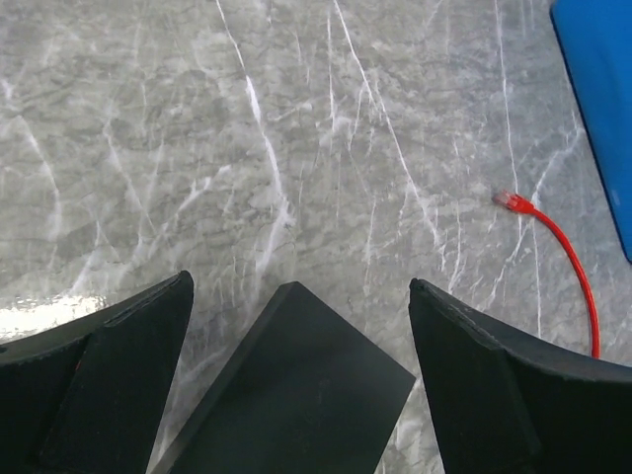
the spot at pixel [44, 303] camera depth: 0.181 meters
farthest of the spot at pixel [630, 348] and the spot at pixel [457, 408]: The spot at pixel [630, 348]
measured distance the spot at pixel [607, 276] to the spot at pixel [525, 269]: 0.132 meters
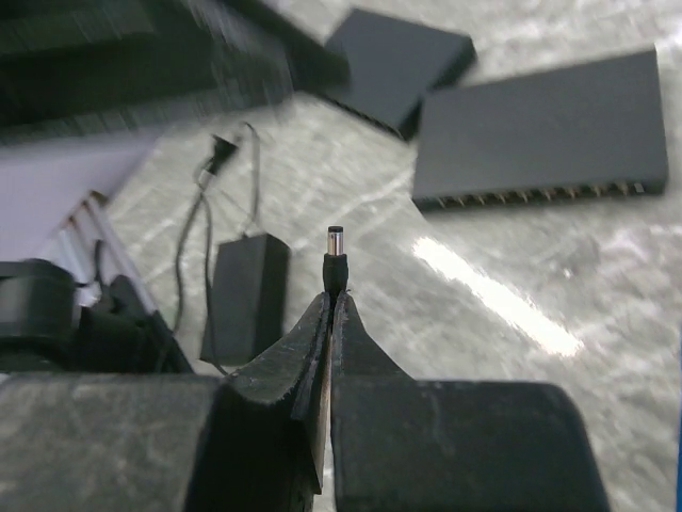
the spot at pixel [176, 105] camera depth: 0.103 meters
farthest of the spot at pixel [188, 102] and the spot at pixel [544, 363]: The spot at pixel [544, 363]
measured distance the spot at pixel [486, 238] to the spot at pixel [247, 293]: 0.189 meters
